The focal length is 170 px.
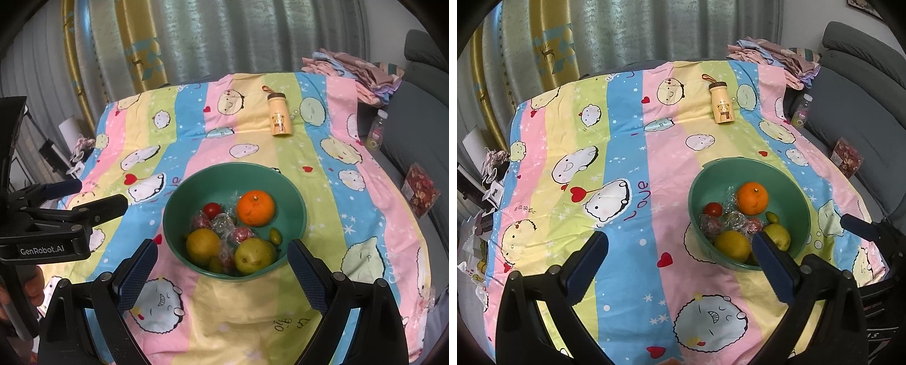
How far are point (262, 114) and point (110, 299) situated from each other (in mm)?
618

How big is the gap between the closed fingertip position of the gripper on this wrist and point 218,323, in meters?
0.145

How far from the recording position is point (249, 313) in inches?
7.58

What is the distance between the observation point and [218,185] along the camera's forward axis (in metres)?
0.329

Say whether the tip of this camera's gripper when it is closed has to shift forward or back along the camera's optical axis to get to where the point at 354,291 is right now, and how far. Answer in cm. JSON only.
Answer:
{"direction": "back", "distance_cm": 7.6}

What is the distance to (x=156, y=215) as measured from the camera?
0.352 meters

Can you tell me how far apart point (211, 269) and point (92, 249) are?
0.313m

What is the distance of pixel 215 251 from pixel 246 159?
0.273 m

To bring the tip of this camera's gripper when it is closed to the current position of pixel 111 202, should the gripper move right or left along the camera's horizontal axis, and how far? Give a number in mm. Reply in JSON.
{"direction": "left", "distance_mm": 90}

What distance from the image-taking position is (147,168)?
1.664 feet

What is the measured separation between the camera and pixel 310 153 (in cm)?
44.3

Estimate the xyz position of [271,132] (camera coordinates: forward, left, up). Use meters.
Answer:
(0.521, -0.158, 0.194)

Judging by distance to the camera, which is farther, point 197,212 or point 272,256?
point 197,212

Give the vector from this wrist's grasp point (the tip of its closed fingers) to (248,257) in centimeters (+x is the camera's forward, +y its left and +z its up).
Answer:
(8.3, -3.2, -4.8)

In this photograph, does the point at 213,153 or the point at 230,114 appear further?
the point at 230,114

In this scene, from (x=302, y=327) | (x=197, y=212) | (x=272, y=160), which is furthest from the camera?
(x=272, y=160)

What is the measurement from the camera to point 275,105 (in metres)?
0.485

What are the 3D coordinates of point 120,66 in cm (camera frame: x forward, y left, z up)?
(77.3, 68.5, 84.1)

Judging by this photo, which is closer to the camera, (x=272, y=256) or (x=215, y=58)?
(x=272, y=256)

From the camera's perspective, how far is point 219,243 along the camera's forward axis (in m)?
0.247

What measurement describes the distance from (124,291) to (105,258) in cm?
31.7

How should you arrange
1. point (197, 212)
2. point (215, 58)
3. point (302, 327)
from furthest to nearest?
point (215, 58), point (197, 212), point (302, 327)

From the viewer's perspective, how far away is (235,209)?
0.316 meters

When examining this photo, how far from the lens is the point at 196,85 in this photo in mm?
576

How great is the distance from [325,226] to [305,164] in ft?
0.627

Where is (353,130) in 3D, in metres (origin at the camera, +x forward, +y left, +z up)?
(0.499, -0.502, 0.239)

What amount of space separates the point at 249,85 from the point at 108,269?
2.226 feet
